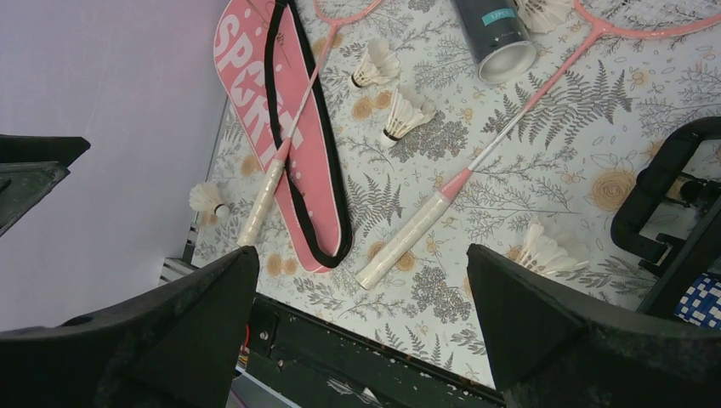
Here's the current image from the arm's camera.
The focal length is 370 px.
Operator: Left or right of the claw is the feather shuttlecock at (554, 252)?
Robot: Looks like right.
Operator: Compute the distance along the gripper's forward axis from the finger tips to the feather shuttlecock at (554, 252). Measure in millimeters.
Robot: Around 108 millimeters to go.
